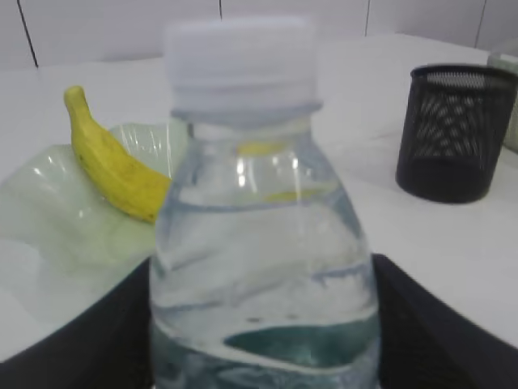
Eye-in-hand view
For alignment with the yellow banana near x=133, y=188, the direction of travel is left.
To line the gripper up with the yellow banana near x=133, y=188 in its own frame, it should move 10 centimeters left and 4 centimeters down.
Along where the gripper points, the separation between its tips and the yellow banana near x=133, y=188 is 19 centimeters.
